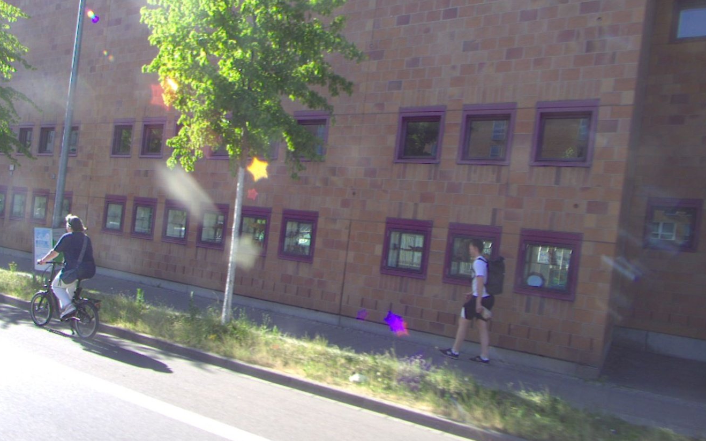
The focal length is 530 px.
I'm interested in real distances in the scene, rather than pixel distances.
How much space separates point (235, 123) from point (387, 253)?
386cm

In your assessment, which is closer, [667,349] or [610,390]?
[610,390]

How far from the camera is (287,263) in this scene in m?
11.0

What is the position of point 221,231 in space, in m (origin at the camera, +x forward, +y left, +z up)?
(12.36, 3.14, -0.24)

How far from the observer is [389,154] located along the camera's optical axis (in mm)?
10142

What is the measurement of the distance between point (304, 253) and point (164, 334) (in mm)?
4173

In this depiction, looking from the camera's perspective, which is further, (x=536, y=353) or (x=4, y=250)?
(x=4, y=250)

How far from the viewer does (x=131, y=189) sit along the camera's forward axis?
13488 mm

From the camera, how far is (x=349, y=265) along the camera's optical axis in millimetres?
10299

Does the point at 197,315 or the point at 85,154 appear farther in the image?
the point at 85,154

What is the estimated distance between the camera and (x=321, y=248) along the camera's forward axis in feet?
34.9

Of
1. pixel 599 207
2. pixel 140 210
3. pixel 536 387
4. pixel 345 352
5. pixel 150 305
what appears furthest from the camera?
pixel 140 210

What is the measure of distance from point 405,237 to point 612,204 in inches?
134

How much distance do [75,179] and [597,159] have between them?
13196mm

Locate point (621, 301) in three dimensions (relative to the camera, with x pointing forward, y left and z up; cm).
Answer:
(1136, -550, -163)

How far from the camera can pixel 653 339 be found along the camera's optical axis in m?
11.0

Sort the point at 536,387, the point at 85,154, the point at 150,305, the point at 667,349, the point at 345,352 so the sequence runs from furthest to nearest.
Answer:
the point at 85,154 → the point at 667,349 → the point at 150,305 → the point at 345,352 → the point at 536,387

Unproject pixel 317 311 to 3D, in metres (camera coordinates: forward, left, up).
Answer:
(10.60, 0.73, -1.77)

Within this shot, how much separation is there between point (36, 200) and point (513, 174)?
14.0 meters

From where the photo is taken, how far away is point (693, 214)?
1103cm

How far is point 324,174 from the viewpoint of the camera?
10776mm

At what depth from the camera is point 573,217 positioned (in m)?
8.57

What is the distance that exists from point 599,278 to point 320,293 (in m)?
4.94
